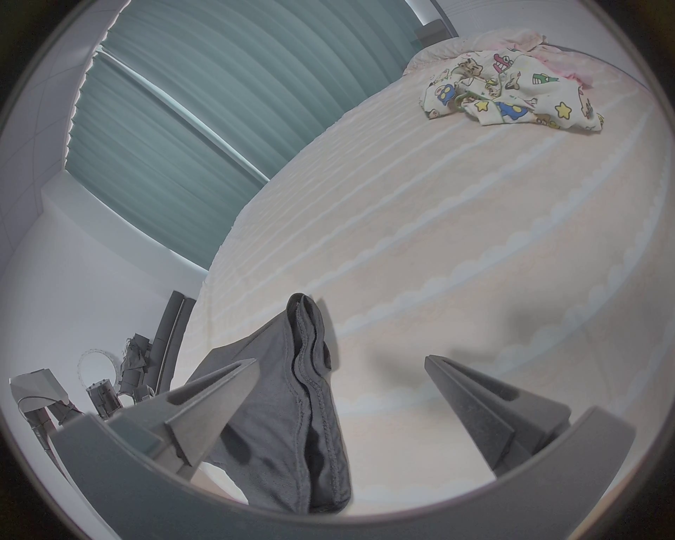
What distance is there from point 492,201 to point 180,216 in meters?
2.370

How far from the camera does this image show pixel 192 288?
188.2 centimetres

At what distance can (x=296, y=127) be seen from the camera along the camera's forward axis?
116.5cm

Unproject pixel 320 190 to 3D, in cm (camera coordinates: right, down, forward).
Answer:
(-4.0, -19.2, 41.8)

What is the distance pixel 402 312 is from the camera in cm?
15.5

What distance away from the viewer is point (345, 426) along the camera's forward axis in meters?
0.128

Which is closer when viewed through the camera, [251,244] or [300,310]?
[300,310]

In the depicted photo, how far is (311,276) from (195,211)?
2.029 m

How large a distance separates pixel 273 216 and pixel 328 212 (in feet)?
1.033

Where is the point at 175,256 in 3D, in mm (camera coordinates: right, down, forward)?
(-2028, -173, 1817)

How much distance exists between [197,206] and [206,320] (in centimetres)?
163.6

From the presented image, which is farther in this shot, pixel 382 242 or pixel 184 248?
pixel 184 248

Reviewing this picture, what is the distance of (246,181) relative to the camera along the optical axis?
144.0cm

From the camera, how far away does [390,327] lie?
6.10 inches

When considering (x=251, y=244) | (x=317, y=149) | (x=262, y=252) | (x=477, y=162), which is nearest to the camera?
(x=477, y=162)

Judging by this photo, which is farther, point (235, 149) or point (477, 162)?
point (235, 149)

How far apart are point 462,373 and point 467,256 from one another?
110 millimetres

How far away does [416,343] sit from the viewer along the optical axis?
0.437 feet

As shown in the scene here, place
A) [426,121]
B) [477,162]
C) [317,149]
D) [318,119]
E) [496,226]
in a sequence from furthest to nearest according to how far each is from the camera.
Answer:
1. [318,119]
2. [317,149]
3. [426,121]
4. [477,162]
5. [496,226]

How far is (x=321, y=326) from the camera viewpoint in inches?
7.31

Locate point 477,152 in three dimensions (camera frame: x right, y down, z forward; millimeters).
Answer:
(183, -154, 175)

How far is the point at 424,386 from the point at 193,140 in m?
1.949

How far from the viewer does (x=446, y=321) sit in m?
0.127
